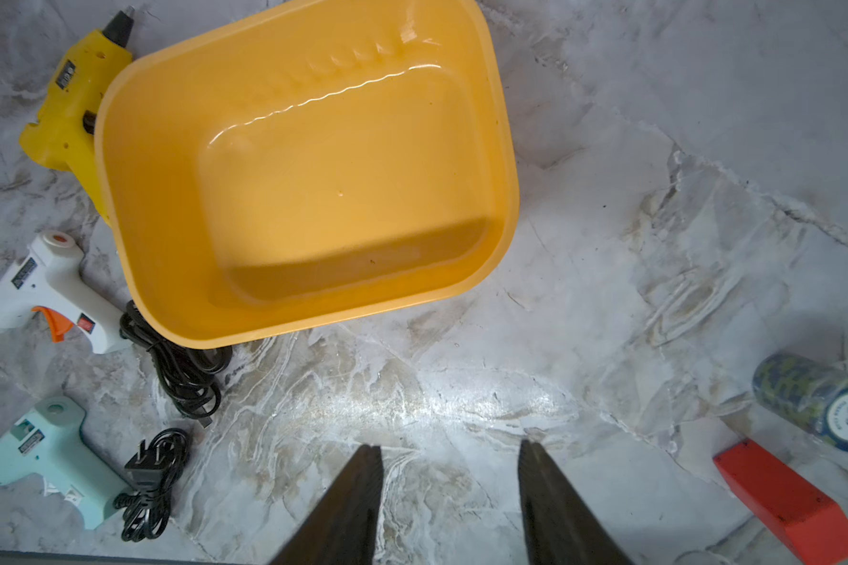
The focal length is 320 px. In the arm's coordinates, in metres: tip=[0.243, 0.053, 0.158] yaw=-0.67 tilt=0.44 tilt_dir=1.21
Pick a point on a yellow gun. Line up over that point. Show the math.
Yellow gun: at (71, 95)
Where the gripper would land: (480, 340)
Error right in the picture ≈ -0.303 m
Error up in the picture ≈ 0.166 m
Picture right, in the arm's axes = (cos(yaw), sin(yaw)) = (cos(-0.67), sin(-0.67)) = (0.784, -0.621)
Picture up, in the arm's axes = (-sin(yaw), cos(yaw)) = (0.621, 0.784)
Move = error right · picture right + error up · picture up = -0.303 · (0.784, -0.621) + 0.166 · (0.621, 0.784) = (-0.134, 0.318) m
Target = tip + move = (0.243, 0.053) + (-0.134, 0.318) = (0.109, 0.371) m
Length of the move = √((-0.134)² + 0.318²) = 0.345 m
Lined up to begin with (within 0.02 m)? 0.345 ≥ 0.02, so no
